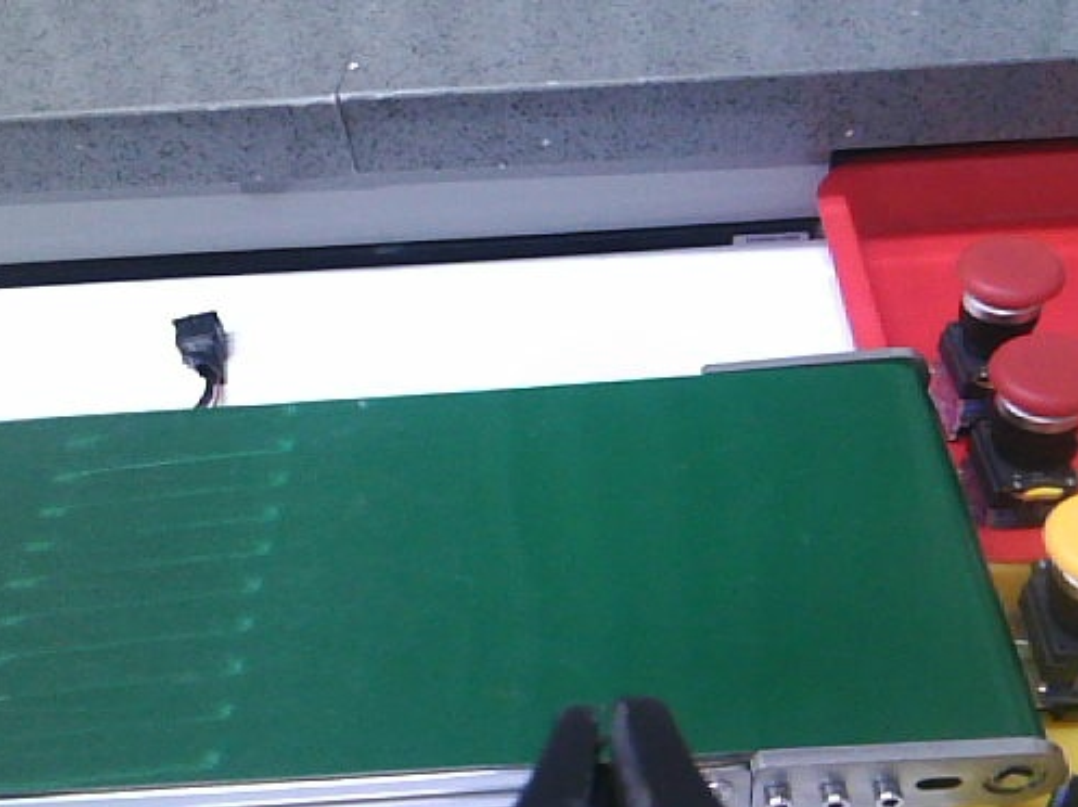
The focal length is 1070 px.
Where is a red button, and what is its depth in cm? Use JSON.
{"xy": [1014, 272], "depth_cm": 39.2}
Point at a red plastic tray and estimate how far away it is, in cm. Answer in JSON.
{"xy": [903, 211], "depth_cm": 52.3}
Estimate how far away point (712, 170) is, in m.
0.519
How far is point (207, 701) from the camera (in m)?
0.300
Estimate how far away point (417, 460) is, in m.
0.357
